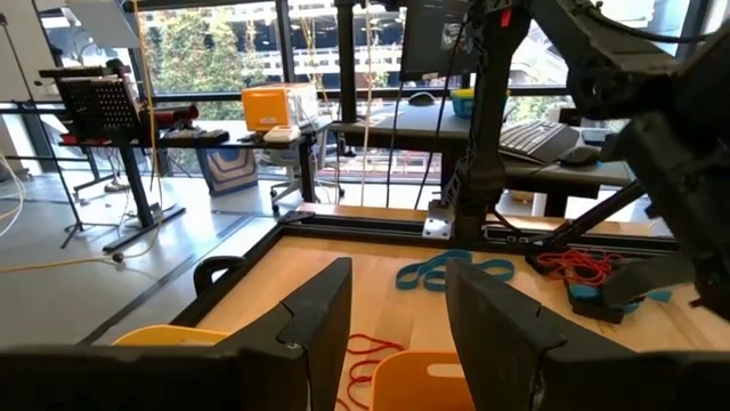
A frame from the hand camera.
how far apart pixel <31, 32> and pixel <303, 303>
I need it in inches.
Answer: 142.1 inches
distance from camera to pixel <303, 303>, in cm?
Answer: 7.4 centimeters
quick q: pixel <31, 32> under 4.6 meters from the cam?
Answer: yes
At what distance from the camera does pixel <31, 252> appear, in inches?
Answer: 99.4 inches
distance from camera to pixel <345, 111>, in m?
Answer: 1.116 meters
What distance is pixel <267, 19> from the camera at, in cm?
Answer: 329.4 centimeters
